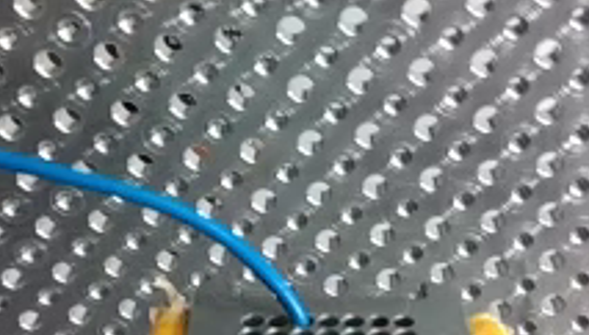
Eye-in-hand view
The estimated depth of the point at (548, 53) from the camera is 26.8 cm.
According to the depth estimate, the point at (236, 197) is 29.7 cm from the camera.
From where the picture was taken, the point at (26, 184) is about 30.0 cm away.
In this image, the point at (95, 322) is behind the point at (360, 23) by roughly 5.9 cm.
